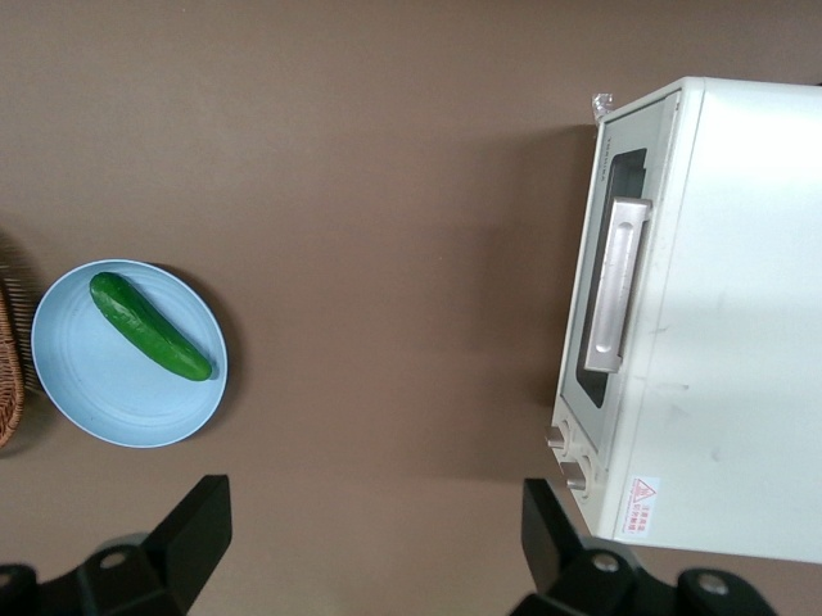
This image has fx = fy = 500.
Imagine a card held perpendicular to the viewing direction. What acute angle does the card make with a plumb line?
77°
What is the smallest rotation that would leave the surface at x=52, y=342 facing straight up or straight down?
28°
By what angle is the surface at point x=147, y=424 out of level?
24°
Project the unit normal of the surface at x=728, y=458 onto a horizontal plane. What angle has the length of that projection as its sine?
2°
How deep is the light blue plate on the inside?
2 centimeters
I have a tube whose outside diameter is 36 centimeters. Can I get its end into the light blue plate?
No
